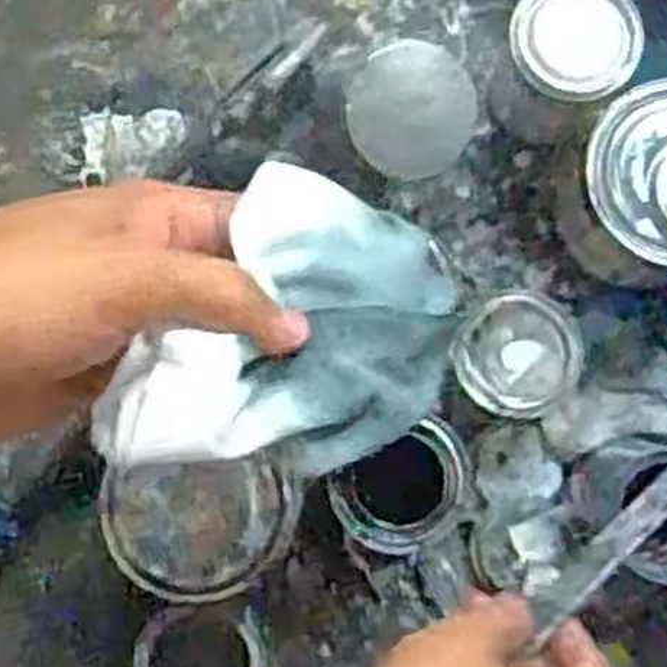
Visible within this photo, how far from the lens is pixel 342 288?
0.363 metres

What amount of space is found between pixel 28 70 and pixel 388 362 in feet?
1.585

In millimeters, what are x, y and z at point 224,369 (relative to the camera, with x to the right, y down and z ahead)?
(-32, 10, 336)

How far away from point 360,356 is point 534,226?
412 millimetres

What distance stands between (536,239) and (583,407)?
0.112m

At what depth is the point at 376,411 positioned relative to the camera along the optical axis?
360 millimetres

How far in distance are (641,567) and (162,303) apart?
1.417 feet

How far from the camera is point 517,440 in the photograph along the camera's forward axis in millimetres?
731

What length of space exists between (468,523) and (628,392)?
130mm

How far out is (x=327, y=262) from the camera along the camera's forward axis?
36.3 cm

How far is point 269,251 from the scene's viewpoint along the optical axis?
36.6cm

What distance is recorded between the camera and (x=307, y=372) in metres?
0.355

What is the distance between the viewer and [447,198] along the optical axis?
74.2 cm

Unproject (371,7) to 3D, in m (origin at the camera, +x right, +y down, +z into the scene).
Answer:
(0.026, -0.222, 0.749)

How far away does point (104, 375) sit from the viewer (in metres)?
0.346

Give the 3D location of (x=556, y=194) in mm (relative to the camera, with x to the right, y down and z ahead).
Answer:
(148, -92, 743)

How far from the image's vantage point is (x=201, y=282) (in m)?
0.322
